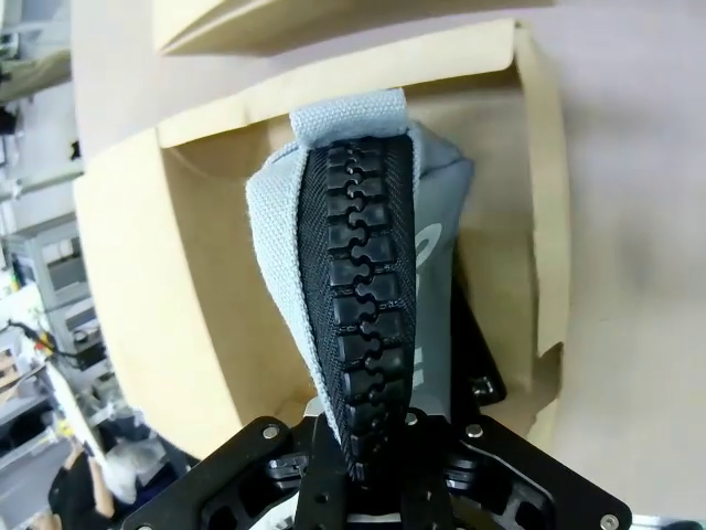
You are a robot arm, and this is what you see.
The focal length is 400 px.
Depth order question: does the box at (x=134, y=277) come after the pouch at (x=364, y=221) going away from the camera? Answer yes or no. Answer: Yes
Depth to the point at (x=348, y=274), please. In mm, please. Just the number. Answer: 83
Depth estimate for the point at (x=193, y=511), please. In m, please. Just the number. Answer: 0.077
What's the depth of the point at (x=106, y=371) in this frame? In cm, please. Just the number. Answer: 172.2
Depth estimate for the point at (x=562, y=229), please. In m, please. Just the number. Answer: 0.119
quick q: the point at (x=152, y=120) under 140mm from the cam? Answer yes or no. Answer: No
